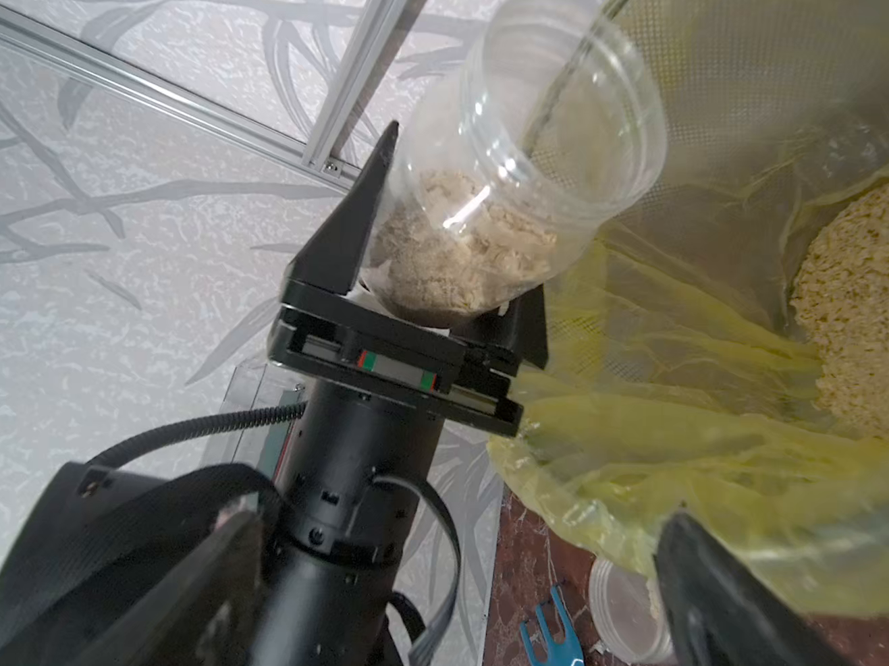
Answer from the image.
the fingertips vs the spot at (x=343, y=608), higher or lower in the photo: higher
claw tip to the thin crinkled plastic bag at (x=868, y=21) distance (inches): 11.5
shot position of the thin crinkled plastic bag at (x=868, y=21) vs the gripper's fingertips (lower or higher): higher
